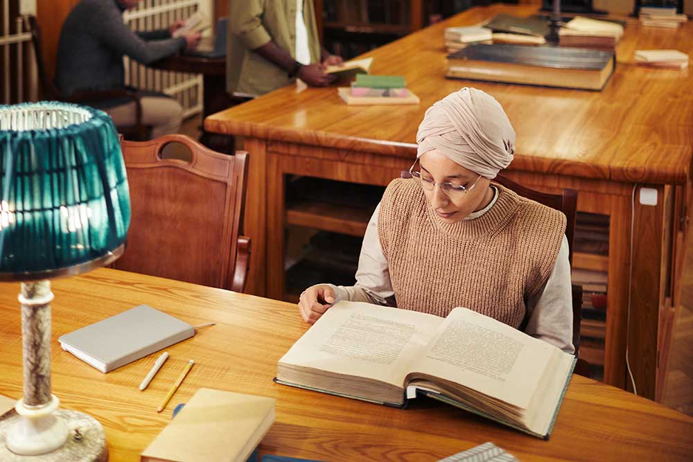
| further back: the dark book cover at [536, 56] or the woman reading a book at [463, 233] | The dark book cover. |
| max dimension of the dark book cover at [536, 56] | 53cm. |
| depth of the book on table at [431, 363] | 231cm. |
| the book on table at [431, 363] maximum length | 49cm. |
